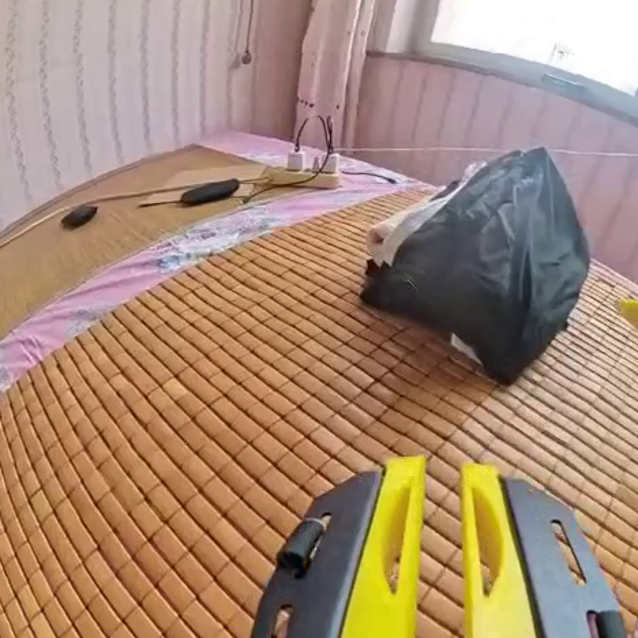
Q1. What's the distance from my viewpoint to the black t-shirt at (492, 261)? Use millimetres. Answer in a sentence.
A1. I'd estimate 482 mm.

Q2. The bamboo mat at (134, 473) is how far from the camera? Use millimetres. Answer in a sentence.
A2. I'd estimate 408 mm.

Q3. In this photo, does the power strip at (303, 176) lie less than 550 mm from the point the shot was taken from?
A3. No.

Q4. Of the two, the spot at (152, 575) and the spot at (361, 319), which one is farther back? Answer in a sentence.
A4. The farther one is the spot at (361, 319).

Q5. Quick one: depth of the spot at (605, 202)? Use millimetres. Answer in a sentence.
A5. It's about 1241 mm away.

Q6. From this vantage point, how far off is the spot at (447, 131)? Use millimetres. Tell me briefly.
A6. Roughly 1659 mm from the viewpoint.

